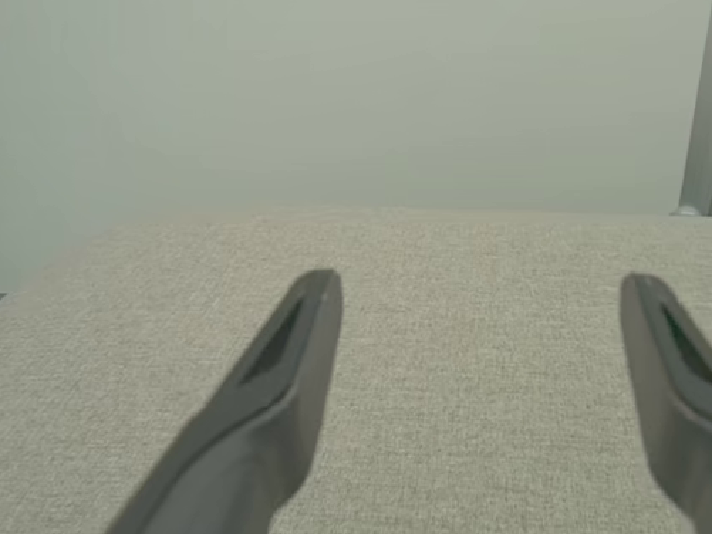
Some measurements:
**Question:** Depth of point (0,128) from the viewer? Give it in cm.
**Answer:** 88.7 cm.

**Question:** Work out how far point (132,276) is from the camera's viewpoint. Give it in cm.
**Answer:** 45.5 cm.

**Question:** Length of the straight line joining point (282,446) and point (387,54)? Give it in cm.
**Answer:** 70.5 cm.

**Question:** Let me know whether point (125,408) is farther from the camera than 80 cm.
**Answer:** No.

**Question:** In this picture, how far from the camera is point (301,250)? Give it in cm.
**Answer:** 45.7 cm.

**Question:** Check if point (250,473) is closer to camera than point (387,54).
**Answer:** Yes.

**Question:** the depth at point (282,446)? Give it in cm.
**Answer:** 8.2 cm.

